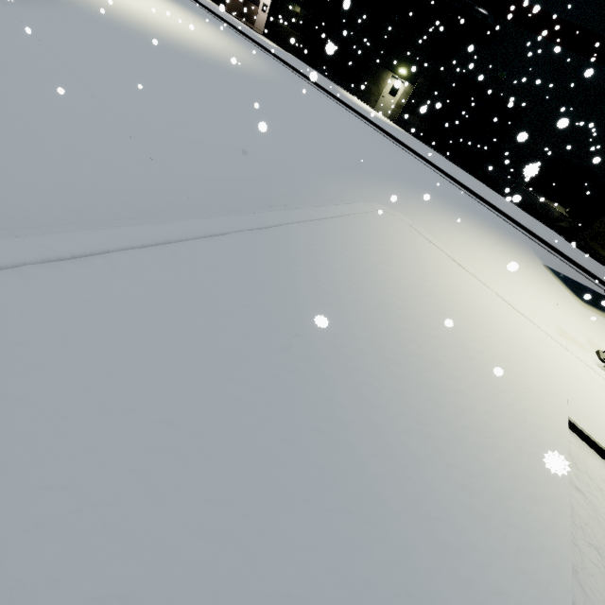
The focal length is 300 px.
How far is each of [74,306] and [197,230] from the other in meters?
1.70

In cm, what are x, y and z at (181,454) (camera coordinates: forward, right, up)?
(208, -83, -104)

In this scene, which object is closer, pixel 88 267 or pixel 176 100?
pixel 88 267

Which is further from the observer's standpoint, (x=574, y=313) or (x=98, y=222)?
(x=574, y=313)

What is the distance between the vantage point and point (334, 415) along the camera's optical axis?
2.81 m

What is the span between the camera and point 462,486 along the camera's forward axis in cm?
287

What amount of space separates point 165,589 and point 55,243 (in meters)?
2.83

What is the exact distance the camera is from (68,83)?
18.8ft

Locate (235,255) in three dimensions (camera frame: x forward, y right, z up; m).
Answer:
(3.83, -0.84, 0.59)

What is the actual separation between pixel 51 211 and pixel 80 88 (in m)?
4.14

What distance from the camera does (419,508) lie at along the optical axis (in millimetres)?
2551

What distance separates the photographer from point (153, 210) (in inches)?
165

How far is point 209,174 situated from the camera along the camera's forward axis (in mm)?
5613

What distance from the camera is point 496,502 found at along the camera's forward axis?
2.92m

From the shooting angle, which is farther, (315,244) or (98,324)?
(315,244)

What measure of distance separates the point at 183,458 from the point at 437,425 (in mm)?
2593

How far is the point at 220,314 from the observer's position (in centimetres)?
307

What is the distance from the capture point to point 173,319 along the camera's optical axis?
9.16 ft

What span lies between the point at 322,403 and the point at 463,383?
7.50ft

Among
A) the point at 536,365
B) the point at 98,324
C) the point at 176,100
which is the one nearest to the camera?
the point at 98,324

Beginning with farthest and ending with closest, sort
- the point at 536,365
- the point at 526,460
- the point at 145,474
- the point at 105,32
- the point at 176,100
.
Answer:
1. the point at 105,32
2. the point at 176,100
3. the point at 536,365
4. the point at 526,460
5. the point at 145,474

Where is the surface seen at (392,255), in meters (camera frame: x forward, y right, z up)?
(5.91, 1.76, 0.91)

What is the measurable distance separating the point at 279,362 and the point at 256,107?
9401mm
